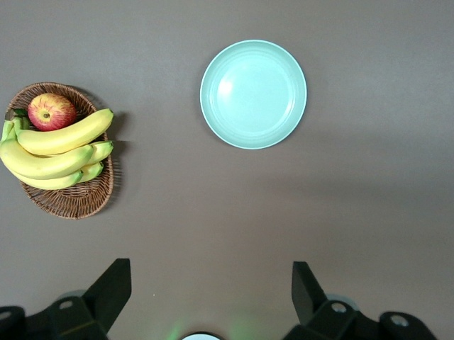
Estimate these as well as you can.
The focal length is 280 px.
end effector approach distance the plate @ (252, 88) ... 0.380 metres
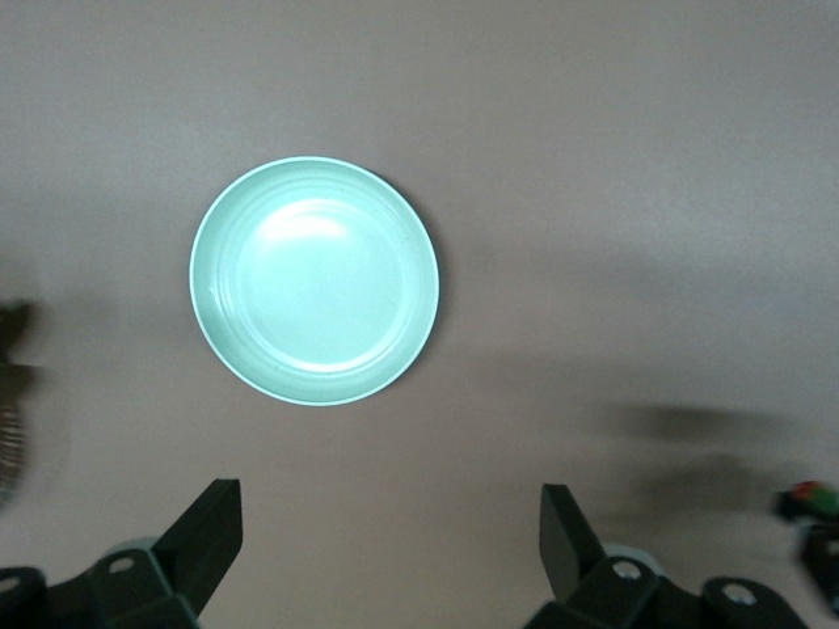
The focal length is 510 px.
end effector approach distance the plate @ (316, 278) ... 0.262 metres
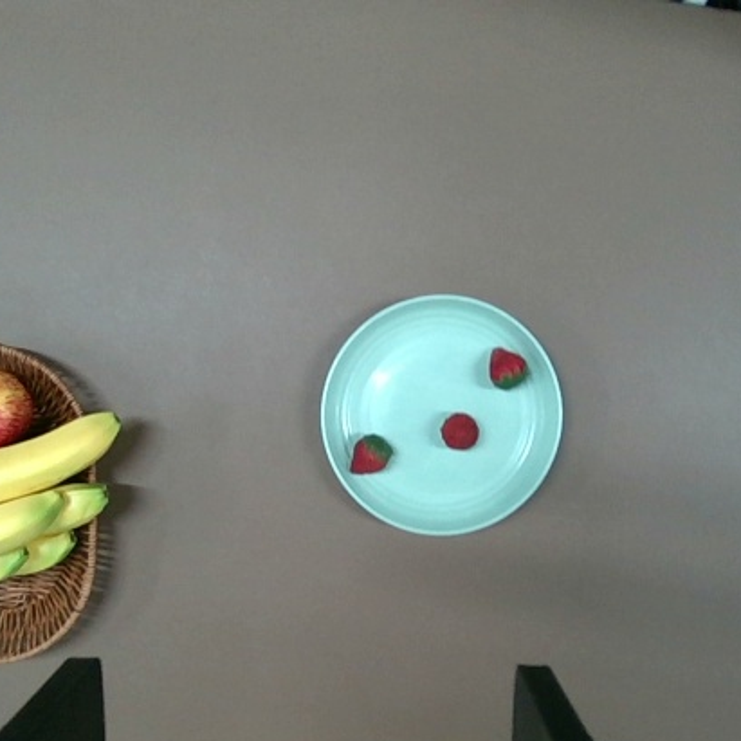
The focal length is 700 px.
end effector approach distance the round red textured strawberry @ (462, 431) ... 0.421 metres
